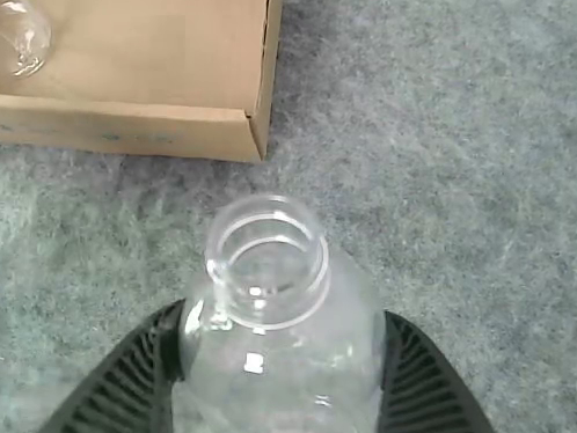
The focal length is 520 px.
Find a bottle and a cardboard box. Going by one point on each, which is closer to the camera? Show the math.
Bottle: pixel (282, 327), depth ≈ 10.3 cm
Cardboard box: pixel (160, 66), depth ≈ 25.0 cm
Depths: 10.3 < 25.0
Closer: bottle
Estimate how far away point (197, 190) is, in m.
0.239
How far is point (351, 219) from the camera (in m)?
0.233
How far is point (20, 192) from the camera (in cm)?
24.4
